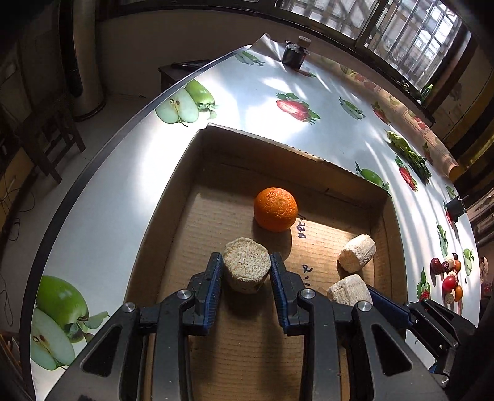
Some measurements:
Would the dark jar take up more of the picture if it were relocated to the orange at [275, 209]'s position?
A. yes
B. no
A
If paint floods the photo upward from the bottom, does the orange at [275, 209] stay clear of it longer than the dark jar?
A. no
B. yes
A
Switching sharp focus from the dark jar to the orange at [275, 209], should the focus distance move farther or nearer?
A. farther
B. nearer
B
